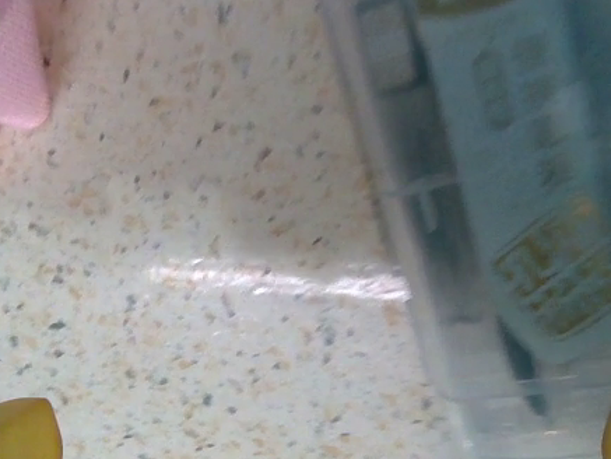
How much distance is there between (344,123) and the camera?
117mm

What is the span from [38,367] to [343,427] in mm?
92

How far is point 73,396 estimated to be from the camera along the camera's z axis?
163 mm

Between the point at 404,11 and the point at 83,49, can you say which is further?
the point at 83,49

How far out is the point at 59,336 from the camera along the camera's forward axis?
15.8cm

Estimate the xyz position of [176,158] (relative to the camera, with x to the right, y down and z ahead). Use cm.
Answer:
(-3.0, -1.7, 13.1)

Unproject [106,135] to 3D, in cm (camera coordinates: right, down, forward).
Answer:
(-4.8, -2.3, 13.4)

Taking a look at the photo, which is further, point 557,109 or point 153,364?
point 153,364

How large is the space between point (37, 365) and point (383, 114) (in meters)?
0.125

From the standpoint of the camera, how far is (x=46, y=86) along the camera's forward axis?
13.3cm

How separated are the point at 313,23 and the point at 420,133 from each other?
0.033m

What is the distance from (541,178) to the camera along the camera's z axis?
9.6 centimetres

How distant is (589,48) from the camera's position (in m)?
0.100

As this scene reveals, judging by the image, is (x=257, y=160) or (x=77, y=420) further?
(x=77, y=420)

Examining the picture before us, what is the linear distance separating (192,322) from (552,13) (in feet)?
0.352

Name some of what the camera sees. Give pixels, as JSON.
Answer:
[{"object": "clear case", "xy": [502, 205]}]

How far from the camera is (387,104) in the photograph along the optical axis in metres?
0.112

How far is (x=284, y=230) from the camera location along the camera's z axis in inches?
5.06
